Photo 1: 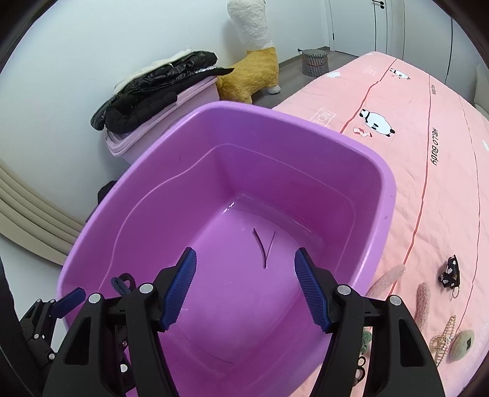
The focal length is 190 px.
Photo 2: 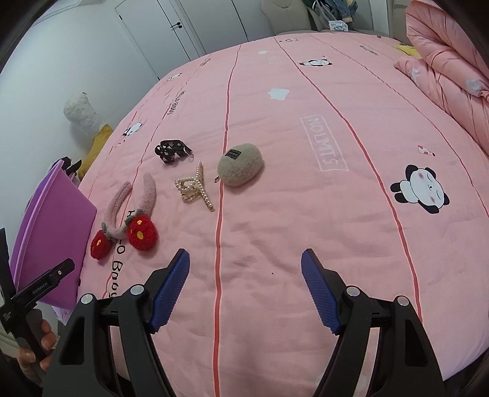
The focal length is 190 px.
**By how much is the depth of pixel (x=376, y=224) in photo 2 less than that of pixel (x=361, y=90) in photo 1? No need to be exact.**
26 centimetres.

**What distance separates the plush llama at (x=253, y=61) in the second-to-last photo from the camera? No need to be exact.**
Approx. 108 centimetres.

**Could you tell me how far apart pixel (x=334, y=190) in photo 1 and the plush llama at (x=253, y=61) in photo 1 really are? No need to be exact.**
Approx. 139 centimetres.

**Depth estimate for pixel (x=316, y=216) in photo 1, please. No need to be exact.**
Approx. 26 centimetres.

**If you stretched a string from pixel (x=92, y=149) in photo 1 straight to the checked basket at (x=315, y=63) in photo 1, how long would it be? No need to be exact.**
Approx. 199 centimetres.

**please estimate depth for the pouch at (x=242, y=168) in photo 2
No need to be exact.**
Approx. 27 centimetres.

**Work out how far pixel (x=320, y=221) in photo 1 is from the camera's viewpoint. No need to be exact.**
Approx. 26 centimetres.

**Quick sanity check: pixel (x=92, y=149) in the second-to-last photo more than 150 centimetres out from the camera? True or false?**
False.

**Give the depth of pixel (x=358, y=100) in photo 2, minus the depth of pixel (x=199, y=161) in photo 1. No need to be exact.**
7 centimetres.

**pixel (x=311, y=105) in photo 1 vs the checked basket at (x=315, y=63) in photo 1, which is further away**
The checked basket at (x=315, y=63) in photo 1.

